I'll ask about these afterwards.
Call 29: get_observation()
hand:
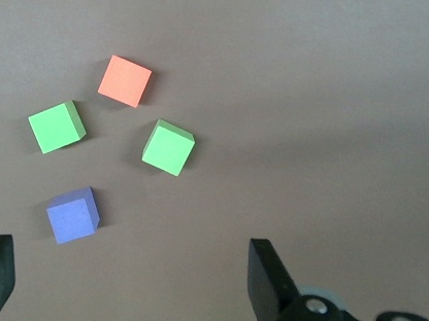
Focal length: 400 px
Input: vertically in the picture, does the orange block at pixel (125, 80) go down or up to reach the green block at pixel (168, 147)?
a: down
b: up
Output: a
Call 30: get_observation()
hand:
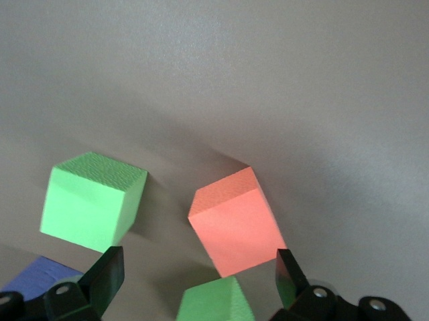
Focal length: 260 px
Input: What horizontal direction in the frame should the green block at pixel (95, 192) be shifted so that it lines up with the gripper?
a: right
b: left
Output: a
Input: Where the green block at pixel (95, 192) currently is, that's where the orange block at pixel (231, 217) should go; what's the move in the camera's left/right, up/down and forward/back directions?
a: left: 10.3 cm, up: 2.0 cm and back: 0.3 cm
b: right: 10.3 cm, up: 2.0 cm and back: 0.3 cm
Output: a
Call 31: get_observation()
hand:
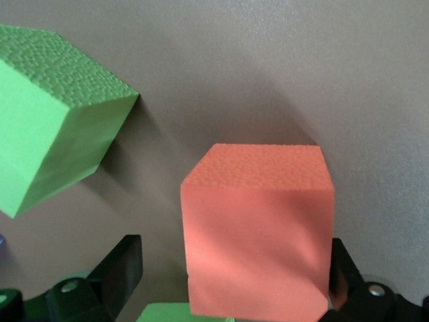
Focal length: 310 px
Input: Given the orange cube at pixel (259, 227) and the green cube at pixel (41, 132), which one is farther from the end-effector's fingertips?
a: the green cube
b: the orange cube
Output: a
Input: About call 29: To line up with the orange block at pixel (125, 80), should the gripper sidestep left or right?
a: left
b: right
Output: a
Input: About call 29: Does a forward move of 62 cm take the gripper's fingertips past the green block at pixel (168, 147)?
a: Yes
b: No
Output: a
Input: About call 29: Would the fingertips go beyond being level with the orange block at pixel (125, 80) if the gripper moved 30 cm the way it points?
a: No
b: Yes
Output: a
